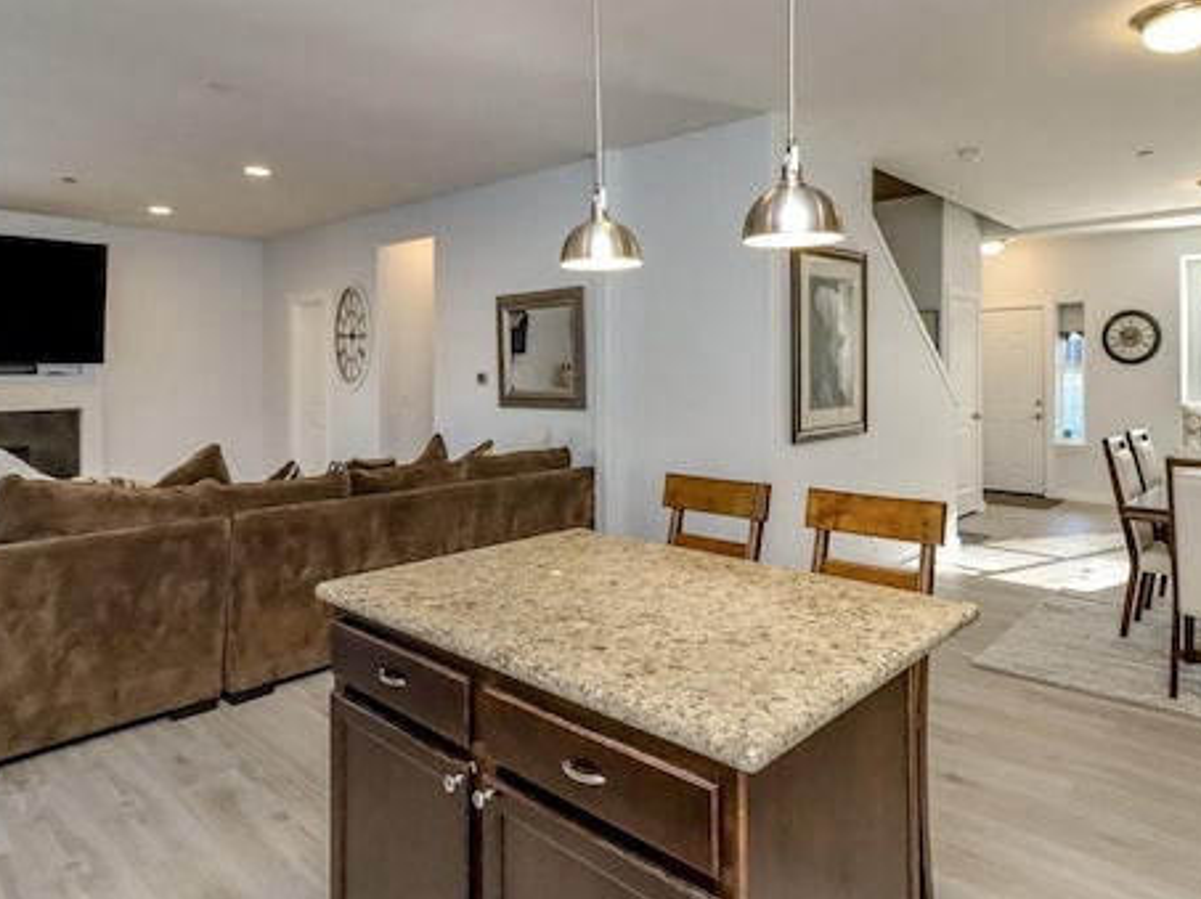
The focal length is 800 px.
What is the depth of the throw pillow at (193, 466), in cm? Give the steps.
Edge pixels: (154, 483), (230, 479)
True size ≈ 33.0 cm
Size in the image = √((230 - 154)² + (483 - 479)²) = 76 px
Depth = focal length × true size / size in the image = 800 × 33.0 / 76 = 347.4 cm
